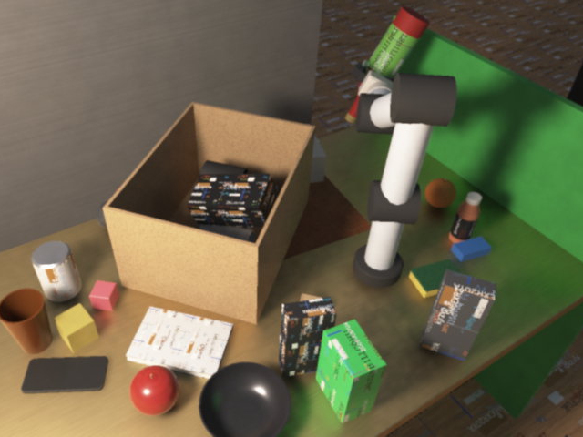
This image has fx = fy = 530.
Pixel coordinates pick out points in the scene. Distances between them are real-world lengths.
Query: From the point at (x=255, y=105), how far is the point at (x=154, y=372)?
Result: 112.3 cm
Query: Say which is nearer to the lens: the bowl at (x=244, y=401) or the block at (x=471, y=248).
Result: The bowl
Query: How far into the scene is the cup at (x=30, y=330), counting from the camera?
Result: 92.0 cm
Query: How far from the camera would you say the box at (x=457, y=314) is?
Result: 95.5 cm
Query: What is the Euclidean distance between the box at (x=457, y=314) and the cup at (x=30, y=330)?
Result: 75.5 cm
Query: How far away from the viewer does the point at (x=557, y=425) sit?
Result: 161.4 cm
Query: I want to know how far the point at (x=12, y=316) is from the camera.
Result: 95.5 cm
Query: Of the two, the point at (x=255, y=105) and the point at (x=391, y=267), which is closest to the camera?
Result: The point at (x=391, y=267)
